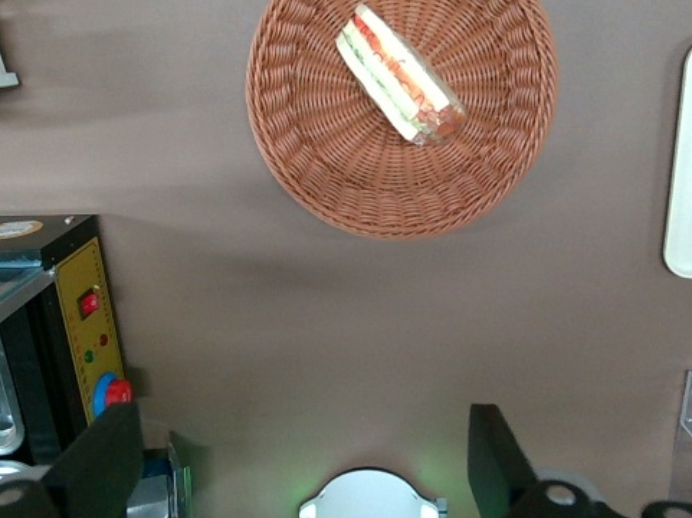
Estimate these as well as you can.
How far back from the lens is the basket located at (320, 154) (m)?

0.594 m

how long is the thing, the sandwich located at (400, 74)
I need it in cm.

14.0 cm

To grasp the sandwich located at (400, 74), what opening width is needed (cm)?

5.4 cm

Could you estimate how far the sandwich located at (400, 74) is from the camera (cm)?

48.3 cm

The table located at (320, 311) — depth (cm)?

66.9 cm

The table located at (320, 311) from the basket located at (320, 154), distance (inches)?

7.6 in

